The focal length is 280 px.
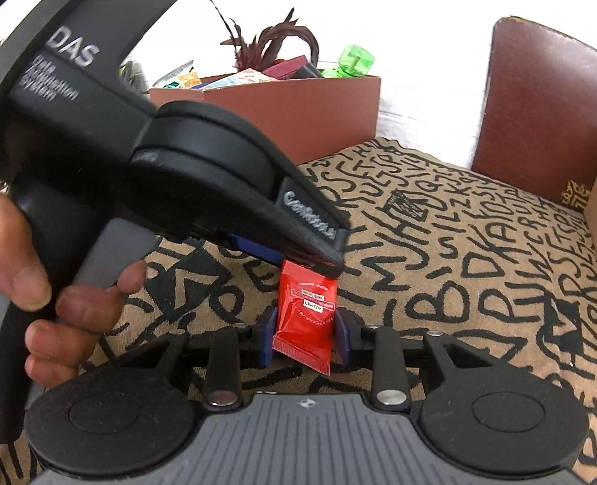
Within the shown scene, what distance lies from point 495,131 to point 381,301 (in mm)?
337

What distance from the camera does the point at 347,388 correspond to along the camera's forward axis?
12.9 cm

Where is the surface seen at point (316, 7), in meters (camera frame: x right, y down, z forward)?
(0.028, -0.420, 0.388)

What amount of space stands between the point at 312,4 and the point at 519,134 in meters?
0.409

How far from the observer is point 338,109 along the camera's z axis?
0.341 meters

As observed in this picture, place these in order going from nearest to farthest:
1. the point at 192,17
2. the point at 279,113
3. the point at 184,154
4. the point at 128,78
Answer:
1. the point at 184,154
2. the point at 279,113
3. the point at 192,17
4. the point at 128,78

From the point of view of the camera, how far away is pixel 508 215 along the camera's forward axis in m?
0.251

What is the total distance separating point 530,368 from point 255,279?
191mm

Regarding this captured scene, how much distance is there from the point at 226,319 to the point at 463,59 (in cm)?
44.5

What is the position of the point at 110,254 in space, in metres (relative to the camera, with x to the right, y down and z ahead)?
(-0.067, 0.004, 0.087)

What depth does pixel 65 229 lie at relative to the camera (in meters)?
0.070

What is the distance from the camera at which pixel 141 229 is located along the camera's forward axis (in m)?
0.093

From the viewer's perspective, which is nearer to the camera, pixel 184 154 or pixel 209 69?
pixel 184 154

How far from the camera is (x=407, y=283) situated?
188 millimetres

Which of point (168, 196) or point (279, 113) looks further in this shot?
point (279, 113)

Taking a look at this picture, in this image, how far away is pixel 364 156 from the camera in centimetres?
35.9

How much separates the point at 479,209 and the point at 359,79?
0.746ft

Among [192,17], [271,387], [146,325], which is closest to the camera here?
[271,387]

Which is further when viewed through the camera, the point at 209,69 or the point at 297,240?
the point at 209,69

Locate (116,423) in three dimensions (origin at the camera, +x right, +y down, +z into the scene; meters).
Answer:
(-0.038, 0.037, 0.041)

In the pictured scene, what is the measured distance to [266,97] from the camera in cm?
26.1

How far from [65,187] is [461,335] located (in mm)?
203

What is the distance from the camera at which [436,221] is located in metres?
0.243
